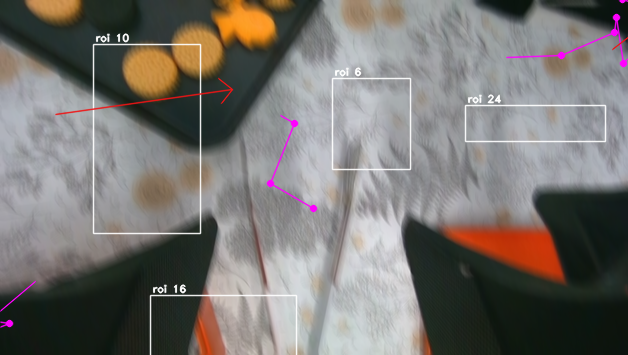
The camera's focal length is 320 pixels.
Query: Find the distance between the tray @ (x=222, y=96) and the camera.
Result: 12.7 in.
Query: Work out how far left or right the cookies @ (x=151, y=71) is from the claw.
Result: 6.1 in to the left.
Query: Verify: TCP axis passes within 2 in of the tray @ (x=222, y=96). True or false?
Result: False.
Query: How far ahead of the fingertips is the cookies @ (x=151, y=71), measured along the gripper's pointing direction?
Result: 7.6 in.
